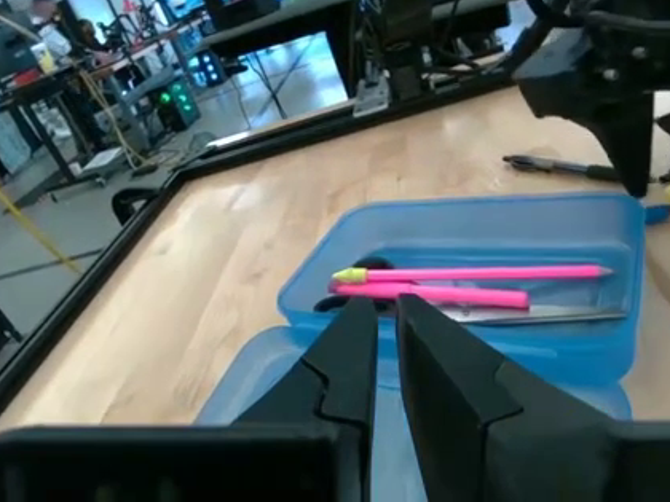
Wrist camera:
If this camera image were flipped horizontally twice, which side of the pink pencil at x=356, y=276 would the pink pen at x=509, y=300 be on: left or right? -> Right
A crop window is centered on the pink pen at x=509, y=300. To re-center it on the pink pencil at x=356, y=276, which way should it slide, right or left? -> Left
